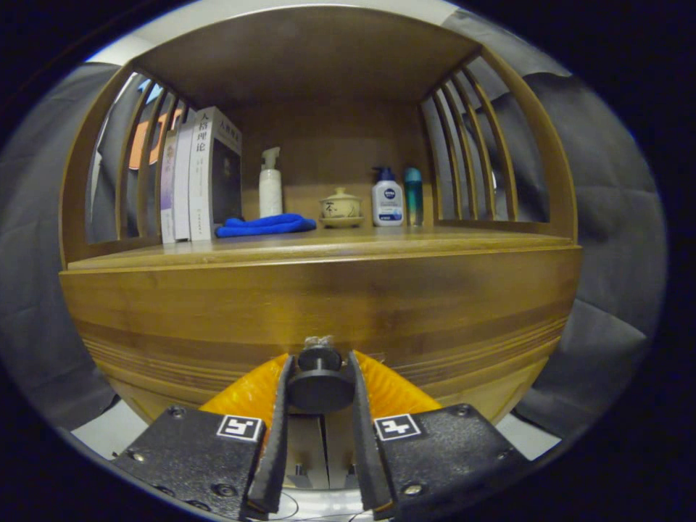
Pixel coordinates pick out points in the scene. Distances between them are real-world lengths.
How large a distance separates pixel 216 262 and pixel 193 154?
0.29 meters

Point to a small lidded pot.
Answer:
[341, 207]

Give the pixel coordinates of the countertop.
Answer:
(478, 239)

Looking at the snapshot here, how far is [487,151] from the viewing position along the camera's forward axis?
0.28 metres

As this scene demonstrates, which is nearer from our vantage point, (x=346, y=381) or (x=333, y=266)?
(x=346, y=381)

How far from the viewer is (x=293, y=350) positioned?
13.3cm

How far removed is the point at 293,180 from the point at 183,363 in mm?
429

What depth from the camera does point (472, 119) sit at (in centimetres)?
27.2

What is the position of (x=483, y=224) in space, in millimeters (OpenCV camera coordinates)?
(218, -67, 324)

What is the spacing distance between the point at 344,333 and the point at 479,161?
14.73 inches

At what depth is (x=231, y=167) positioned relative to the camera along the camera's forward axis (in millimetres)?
373

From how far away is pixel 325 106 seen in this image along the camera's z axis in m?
0.42

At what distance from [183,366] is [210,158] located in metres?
0.33

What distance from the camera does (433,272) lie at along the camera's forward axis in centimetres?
13.3

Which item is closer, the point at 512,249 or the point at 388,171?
the point at 512,249

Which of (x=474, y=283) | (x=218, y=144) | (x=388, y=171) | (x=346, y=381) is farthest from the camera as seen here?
(x=388, y=171)

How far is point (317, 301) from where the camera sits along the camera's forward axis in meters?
0.13

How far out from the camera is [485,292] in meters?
0.14

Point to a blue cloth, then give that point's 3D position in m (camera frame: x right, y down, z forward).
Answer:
(265, 225), at (-0.119, -0.060, 0.324)

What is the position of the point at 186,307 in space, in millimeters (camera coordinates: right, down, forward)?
(-102, 34, 120)
